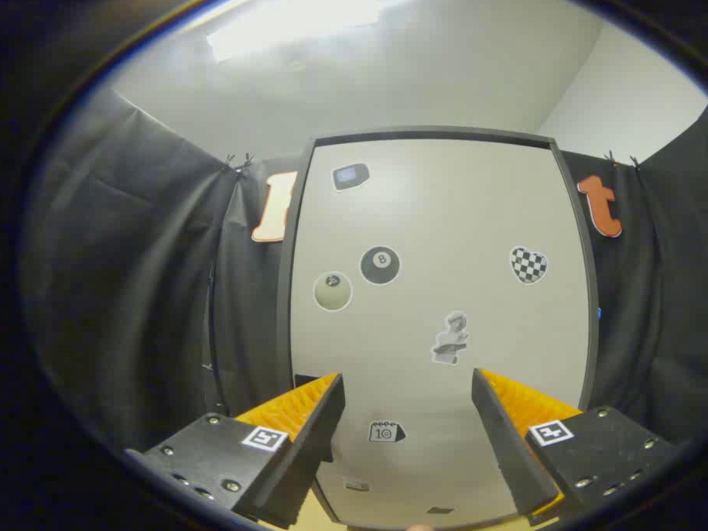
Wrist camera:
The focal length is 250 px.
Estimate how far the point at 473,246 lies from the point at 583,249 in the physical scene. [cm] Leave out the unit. 14.4
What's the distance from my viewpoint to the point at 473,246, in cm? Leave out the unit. 24.8
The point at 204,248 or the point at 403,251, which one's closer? point at 403,251
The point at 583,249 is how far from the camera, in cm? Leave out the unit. 20.7
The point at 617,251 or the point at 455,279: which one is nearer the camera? point at 455,279
